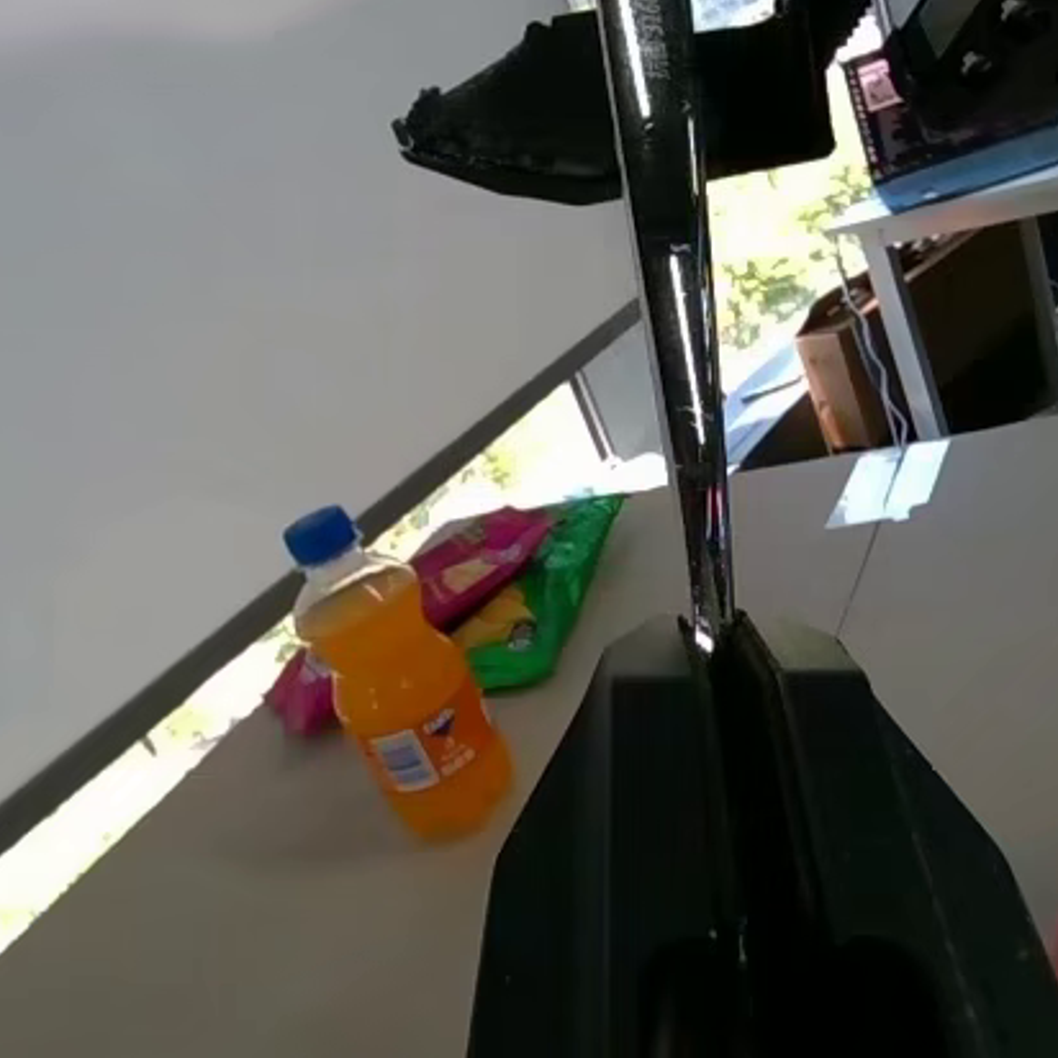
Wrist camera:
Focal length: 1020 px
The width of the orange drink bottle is 5.9 cm.
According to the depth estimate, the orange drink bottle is 45.7 cm from the camera.
